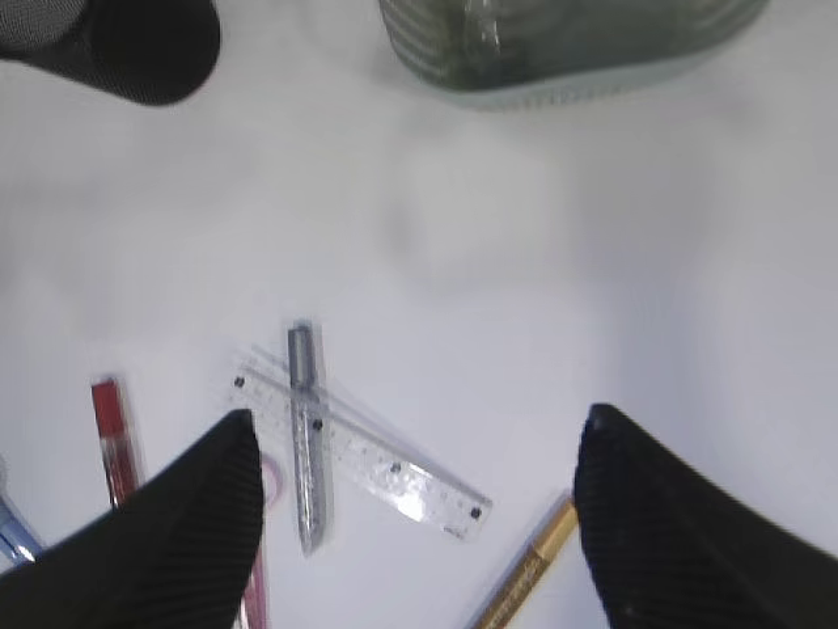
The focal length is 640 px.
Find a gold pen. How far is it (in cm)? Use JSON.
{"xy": [551, 537], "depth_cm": 33.6}
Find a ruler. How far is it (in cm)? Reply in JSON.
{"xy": [428, 494], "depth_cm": 35.8}
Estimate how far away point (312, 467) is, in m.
0.36
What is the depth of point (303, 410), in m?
0.36
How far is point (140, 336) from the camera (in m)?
0.39
